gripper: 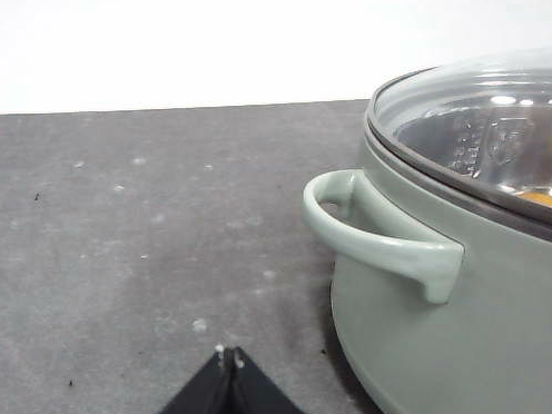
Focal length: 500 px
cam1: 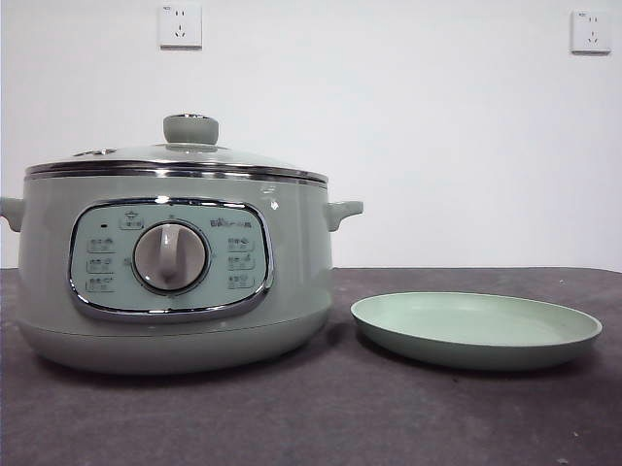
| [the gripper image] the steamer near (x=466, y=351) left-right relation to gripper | right |
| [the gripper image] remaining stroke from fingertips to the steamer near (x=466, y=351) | 5 cm |
